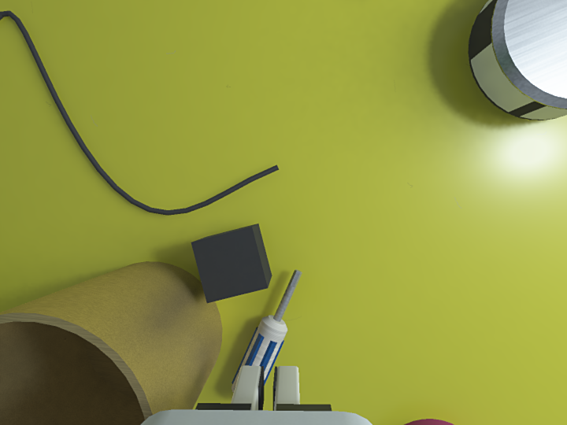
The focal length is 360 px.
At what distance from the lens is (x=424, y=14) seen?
0.222 m

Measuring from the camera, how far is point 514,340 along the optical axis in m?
0.225

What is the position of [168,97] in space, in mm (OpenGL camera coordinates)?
(-73, 73, -229)

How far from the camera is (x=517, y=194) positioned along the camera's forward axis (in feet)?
0.731

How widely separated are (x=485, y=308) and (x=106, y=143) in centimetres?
26.1

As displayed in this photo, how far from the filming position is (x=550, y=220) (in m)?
0.222

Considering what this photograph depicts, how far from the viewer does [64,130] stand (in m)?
0.231

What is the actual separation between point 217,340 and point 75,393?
0.085 m

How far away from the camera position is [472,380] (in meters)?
0.226

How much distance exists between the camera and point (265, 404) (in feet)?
0.759

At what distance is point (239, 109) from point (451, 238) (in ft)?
0.511

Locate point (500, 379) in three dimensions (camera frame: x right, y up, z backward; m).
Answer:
(0.136, -0.105, -0.226)

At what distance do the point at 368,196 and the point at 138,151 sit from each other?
5.88 inches

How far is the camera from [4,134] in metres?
0.233

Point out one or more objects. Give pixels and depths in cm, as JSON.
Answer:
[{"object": "can", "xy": [521, 57], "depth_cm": 18.7}, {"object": "mug", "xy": [130, 328], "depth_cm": 13.8}, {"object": "screwdriver", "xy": [268, 336], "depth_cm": 21.2}, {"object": "cube", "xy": [232, 263], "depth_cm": 19.5}]
